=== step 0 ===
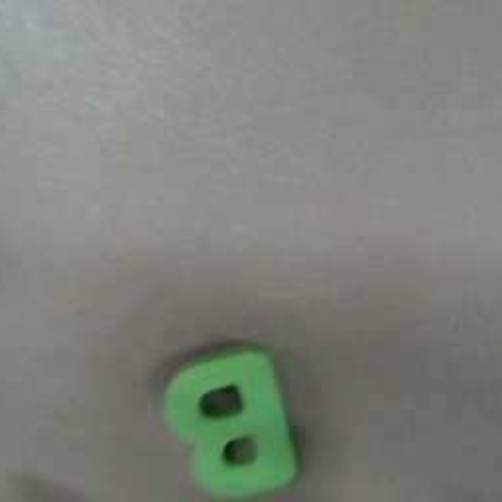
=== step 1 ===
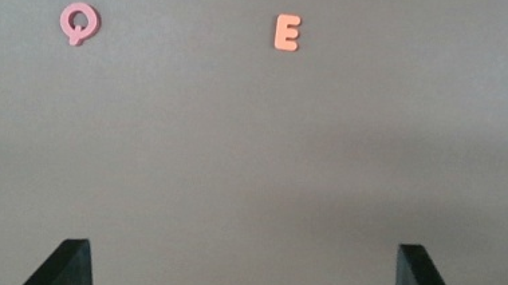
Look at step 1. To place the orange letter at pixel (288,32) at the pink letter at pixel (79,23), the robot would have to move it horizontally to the left in the image.
